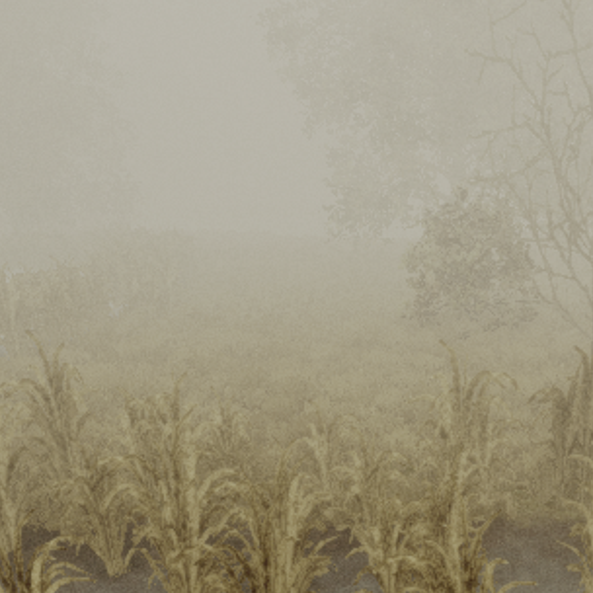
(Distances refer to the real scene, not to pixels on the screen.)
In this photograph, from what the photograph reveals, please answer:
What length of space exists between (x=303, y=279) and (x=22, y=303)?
29.0 ft

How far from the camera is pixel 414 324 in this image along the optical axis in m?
13.6

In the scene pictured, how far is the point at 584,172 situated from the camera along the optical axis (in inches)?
852

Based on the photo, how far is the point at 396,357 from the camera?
1144cm

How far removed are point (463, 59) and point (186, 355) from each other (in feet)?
50.6

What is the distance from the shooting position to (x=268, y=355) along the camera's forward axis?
12.3 m

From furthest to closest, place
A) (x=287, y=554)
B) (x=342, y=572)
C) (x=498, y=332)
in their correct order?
(x=498, y=332) > (x=342, y=572) > (x=287, y=554)

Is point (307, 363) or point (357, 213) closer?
point (307, 363)

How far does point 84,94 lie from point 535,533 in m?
34.4

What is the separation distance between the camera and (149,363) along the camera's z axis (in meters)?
12.1

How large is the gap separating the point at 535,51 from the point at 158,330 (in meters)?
19.9

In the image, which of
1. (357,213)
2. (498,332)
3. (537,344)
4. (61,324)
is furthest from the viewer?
(357,213)

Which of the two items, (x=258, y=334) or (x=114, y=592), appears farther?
(x=258, y=334)

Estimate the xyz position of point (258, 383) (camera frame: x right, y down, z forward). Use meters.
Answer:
(-0.58, 1.51, 10.80)

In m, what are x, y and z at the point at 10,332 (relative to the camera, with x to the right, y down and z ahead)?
(-5.70, 0.87, 14.27)

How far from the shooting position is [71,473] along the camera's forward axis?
295 inches

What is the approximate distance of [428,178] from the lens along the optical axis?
24.3 m

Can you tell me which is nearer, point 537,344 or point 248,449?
point 248,449

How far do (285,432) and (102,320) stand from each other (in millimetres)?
8181

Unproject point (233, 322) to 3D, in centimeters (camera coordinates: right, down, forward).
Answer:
(-142, 72, 1585)
